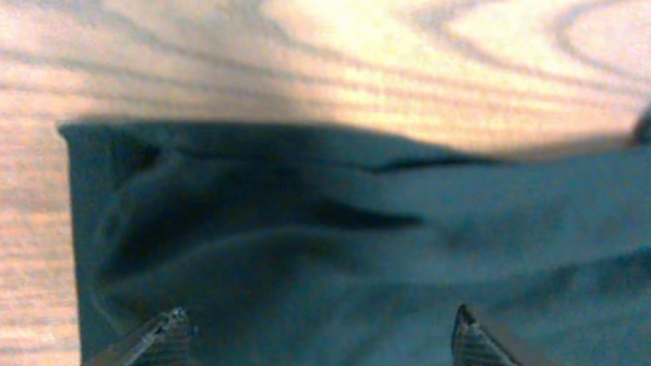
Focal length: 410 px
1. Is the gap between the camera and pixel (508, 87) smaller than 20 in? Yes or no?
yes
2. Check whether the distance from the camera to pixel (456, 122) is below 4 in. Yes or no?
no
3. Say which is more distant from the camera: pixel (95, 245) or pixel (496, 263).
pixel (496, 263)
